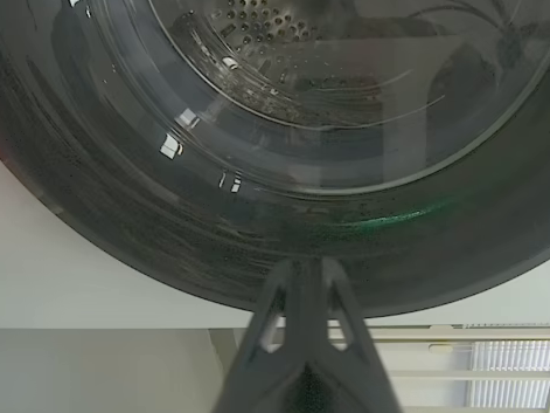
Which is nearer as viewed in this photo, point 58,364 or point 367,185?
point 367,185

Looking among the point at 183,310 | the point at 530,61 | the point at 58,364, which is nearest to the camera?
the point at 530,61

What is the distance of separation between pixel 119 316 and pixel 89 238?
0.134 m

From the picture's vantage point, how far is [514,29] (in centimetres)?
34.5

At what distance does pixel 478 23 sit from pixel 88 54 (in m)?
0.252

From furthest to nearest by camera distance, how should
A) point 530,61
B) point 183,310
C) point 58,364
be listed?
1. point 58,364
2. point 183,310
3. point 530,61

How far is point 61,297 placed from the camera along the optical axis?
0.524m

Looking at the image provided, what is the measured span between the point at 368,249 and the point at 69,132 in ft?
0.726

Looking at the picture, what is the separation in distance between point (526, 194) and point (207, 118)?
0.232 m

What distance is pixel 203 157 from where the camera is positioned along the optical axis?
41.9 cm

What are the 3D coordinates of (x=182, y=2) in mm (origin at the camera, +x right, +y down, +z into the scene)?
(-63, -142, 393)

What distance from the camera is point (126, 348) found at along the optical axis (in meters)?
1.186

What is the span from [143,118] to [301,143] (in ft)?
0.380

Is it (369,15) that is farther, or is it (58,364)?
(58,364)

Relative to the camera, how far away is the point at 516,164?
36.8 centimetres

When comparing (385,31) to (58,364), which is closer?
(385,31)

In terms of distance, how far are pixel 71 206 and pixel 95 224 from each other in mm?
20

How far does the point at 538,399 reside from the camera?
169.2 centimetres

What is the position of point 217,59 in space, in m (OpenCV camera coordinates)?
(-0.040, -0.106, 0.407)

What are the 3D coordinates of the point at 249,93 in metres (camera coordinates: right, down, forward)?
(-0.018, -0.083, 0.415)

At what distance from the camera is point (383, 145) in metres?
0.407

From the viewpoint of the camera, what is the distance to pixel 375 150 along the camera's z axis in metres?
0.410

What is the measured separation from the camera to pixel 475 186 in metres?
0.381
